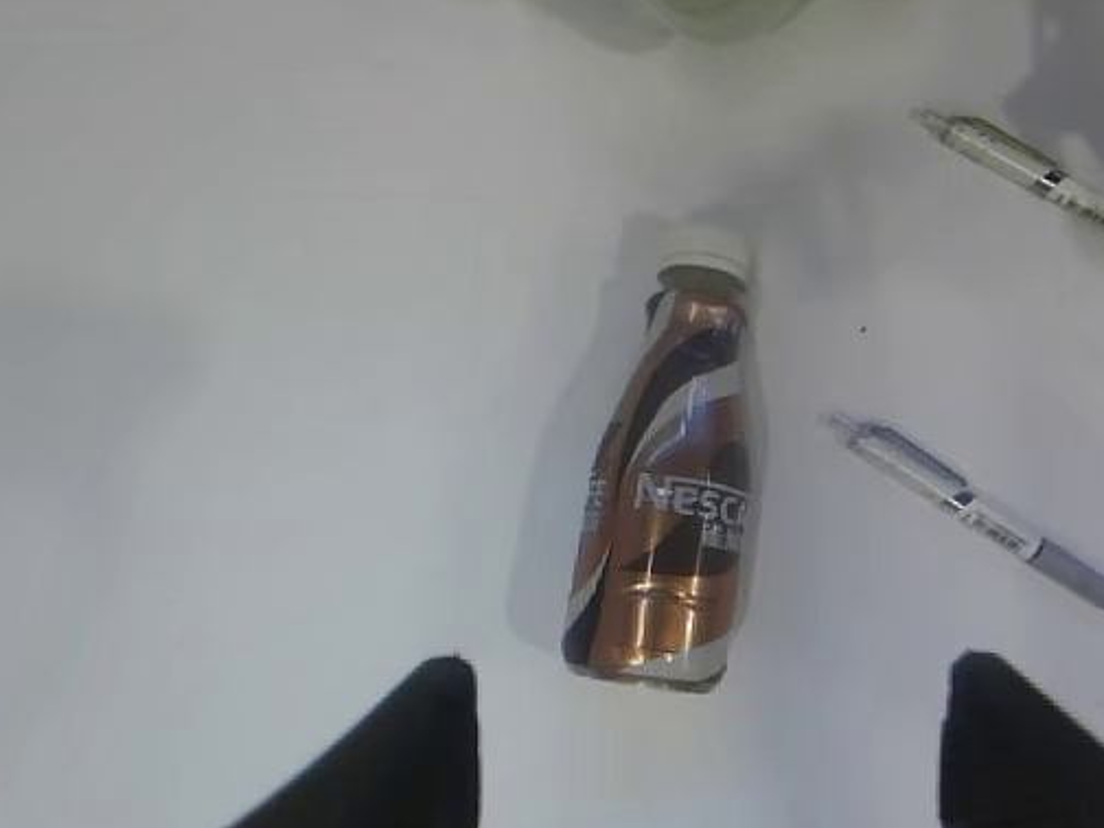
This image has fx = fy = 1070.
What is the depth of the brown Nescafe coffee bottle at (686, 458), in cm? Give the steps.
Actual span ≈ 5.2 cm
Edge pixels: (600, 443), (749, 469)
Apparent span = √((749 - 600)² + (469 - 443)²) = 151 px
Distance from the camera = focal length × actual span / apparent span = 1070 × 5.2 / 151 = 36.8 cm
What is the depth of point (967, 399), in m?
0.430
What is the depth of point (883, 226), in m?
0.434
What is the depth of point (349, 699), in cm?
38.8
